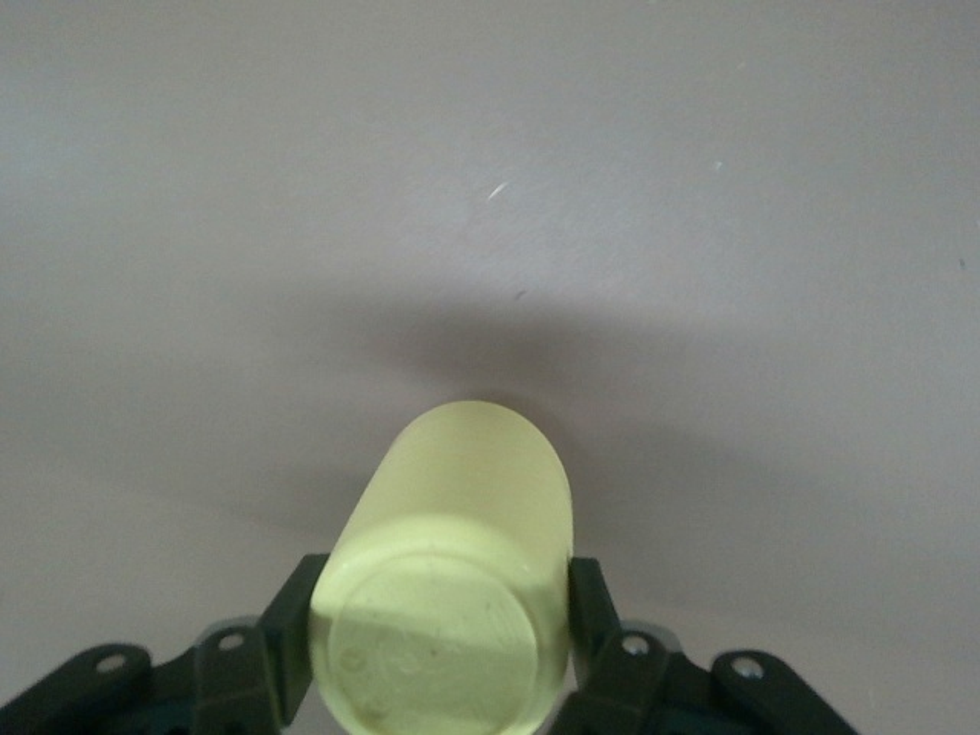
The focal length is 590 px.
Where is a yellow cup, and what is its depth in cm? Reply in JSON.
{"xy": [440, 601], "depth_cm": 12.5}
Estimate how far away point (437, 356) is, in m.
0.258
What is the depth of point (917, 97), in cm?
23.3
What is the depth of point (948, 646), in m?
0.264
